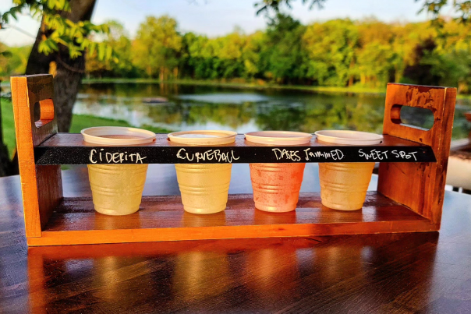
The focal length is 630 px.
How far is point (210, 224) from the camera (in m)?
0.56
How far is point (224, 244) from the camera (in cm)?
54.4
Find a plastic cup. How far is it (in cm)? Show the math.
Pixel: (117, 177)
Endpoints: (116, 126), (117, 214)
Span in pixels = √((117 − 116)² + (214 − 126)²) = 88 px
Actual span ≈ 7.9 cm
Depth = focal length × actual span ÷ span in pixels = 630 × 7.9 ÷ 88 = 56.6 cm
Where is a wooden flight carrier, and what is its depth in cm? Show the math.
Pixel: (239, 218)
Endpoints: (23, 181), (444, 174)
Span in pixels = √((444 − 23)² + (181 − 174)²) = 421 px
Actual span ≈ 38.1 cm
Depth = focal length × actual span ÷ span in pixels = 630 × 38.1 ÷ 421 = 57.0 cm
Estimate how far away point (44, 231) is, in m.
0.53
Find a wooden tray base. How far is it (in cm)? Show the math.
Pixel: (224, 223)
Endpoints: (27, 241), (436, 226)
Span in pixels = √((436 − 27)² + (241 − 226)²) = 409 px
Actual span ≈ 36.9 cm
Depth = focal length × actual span ÷ span in pixels = 630 × 36.9 ÷ 409 = 56.8 cm
